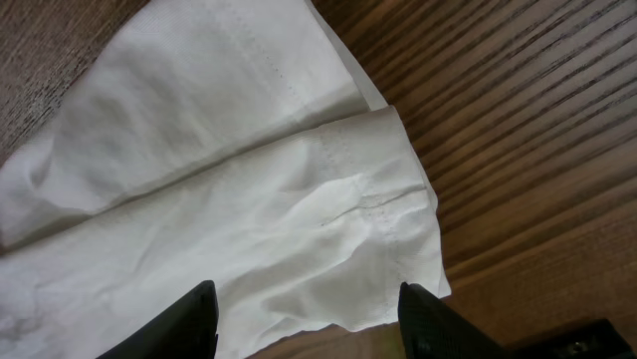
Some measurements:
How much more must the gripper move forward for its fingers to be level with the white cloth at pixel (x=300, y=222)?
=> The white cloth at pixel (x=300, y=222) is 5.7 cm ahead.
